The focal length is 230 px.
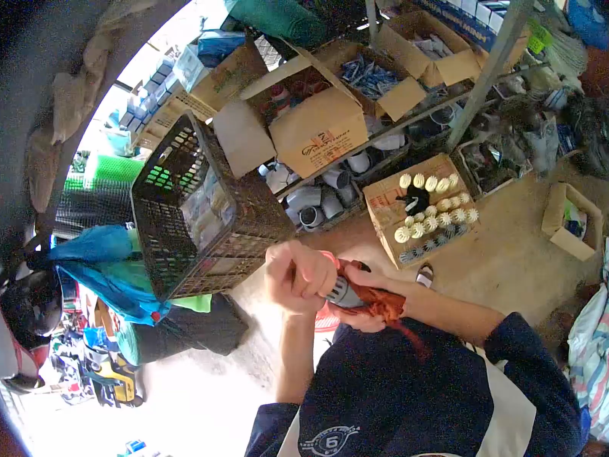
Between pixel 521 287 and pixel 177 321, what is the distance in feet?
7.61

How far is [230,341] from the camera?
5.148ft

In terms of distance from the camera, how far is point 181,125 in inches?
22.91

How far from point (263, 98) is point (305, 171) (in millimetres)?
263

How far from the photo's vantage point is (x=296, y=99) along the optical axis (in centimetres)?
55.2

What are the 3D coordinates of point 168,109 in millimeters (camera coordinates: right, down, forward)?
(-507, -436, 672)

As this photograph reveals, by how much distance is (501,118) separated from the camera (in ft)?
2.74

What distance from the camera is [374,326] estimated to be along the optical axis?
287 millimetres

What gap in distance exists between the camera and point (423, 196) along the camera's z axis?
3.265 feet

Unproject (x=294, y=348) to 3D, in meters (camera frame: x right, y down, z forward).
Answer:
(-0.016, 0.172, 0.304)

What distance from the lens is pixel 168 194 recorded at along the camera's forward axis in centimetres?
77.3

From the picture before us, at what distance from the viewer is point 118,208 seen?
1.08m

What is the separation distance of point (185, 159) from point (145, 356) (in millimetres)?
1116

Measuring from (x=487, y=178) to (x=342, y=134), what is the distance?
3.333ft

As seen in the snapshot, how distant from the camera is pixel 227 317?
1462 mm

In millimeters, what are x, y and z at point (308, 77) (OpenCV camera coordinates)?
(5, -410, 540)
